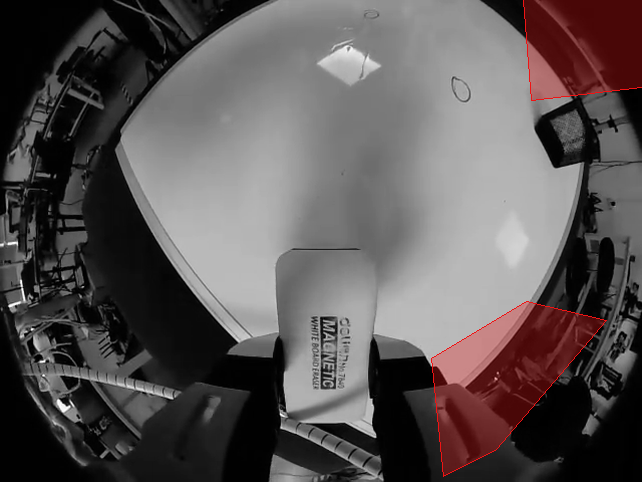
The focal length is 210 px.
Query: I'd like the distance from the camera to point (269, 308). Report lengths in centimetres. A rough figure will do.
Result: 18 centimetres.
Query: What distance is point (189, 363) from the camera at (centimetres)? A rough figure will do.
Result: 18 centimetres.
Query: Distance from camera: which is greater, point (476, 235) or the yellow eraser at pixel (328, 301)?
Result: Point (476, 235).
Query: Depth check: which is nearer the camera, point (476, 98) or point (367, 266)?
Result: Point (367, 266).
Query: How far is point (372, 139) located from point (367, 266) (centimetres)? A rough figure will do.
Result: 12 centimetres.
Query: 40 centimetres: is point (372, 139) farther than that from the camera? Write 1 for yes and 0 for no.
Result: 0
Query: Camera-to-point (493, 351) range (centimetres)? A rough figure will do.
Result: 18 centimetres.
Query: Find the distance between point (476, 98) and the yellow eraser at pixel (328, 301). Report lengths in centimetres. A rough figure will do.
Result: 27 centimetres.
